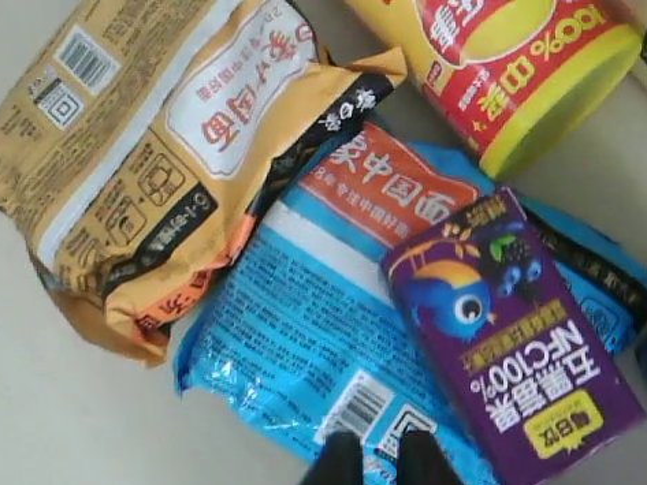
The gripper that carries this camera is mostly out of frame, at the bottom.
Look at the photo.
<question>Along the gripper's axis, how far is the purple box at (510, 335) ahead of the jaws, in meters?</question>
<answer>0.095 m</answer>
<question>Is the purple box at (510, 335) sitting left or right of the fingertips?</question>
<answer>right</answer>
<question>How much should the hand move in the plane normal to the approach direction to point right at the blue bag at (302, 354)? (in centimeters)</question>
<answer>left: 2.8 cm, down: 3.4 cm</answer>
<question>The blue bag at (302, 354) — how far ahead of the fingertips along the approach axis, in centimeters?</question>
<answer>12.5 cm</answer>
